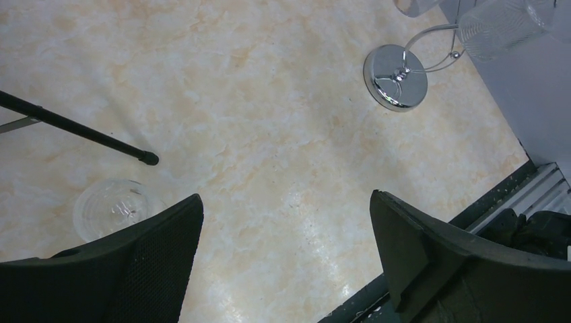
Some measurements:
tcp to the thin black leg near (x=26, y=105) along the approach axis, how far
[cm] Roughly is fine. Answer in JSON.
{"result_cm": 13}
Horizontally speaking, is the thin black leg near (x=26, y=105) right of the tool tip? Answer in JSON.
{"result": false}
